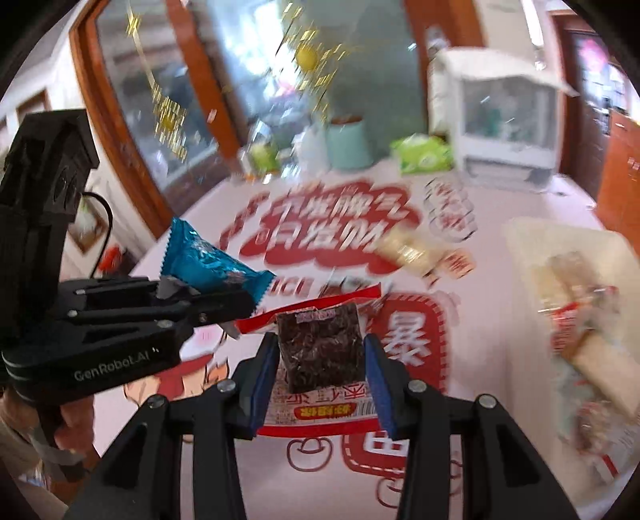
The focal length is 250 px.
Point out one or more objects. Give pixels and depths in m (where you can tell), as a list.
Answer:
- white bin (532, 236)
- pale yellow snack bag (404, 250): 0.293 m

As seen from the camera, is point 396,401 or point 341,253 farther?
point 341,253

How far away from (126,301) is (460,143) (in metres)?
0.517

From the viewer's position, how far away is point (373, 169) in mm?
540

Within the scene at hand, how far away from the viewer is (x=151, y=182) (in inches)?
37.65

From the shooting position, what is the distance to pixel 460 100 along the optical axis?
0.963 feet

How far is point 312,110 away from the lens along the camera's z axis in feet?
1.828

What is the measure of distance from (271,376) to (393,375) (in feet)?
0.164

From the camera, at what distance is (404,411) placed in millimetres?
68

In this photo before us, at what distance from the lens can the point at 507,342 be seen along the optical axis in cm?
19.5

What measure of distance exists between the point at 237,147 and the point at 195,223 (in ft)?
0.967

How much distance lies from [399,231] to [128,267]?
59.73 inches

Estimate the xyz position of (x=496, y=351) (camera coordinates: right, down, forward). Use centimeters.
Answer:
(17.9, 7.7, 19.4)

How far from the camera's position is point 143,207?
1.030 m

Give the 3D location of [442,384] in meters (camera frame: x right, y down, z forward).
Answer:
(0.114, 0.102, 0.192)

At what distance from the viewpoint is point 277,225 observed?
0.452 metres

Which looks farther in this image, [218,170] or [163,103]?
[218,170]

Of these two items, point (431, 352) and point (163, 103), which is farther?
point (163, 103)
